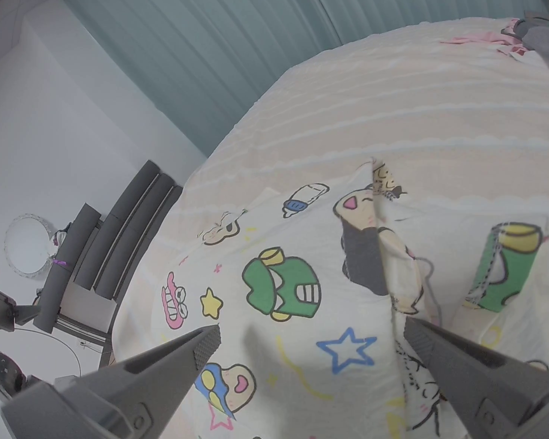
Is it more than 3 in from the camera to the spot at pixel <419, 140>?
Yes.
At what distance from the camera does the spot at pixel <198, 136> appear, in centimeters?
189.5 cm.
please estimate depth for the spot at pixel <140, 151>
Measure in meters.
1.587 m.
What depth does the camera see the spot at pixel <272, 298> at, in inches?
3.9 in.
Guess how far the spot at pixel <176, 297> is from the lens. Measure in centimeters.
14.9 cm.
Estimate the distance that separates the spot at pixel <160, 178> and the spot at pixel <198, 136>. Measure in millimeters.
572 mm.
